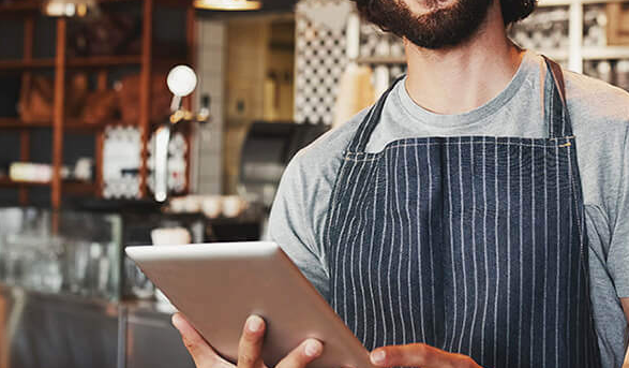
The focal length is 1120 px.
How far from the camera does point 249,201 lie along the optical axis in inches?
189

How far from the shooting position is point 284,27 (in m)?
8.55

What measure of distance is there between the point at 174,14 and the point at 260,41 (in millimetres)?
647

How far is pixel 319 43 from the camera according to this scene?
21.5 feet

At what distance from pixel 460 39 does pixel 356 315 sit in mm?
417

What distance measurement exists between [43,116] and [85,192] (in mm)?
616

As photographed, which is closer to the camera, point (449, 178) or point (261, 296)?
point (261, 296)

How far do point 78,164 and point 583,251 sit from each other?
20.6ft

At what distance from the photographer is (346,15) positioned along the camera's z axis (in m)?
5.44

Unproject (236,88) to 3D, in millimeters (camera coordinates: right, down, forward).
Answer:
(-520, -636, 7436)

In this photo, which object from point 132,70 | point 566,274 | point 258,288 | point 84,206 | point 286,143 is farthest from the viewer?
point 132,70

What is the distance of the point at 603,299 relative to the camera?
59.1 inches

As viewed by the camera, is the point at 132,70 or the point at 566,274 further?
the point at 132,70

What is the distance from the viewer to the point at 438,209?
5.09 ft

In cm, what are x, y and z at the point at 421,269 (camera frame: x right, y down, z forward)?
(15, 12, 154)

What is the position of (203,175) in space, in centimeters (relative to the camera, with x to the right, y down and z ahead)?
(-71, -6, 711)

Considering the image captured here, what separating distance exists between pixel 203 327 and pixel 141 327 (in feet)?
8.19

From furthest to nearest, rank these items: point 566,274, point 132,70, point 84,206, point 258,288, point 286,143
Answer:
point 132,70 > point 286,143 > point 84,206 > point 566,274 > point 258,288

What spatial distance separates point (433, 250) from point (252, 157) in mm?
3483

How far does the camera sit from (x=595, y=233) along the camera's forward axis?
147cm

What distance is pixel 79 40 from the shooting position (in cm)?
734

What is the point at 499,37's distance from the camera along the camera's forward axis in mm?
1581

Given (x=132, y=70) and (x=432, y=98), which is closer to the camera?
(x=432, y=98)
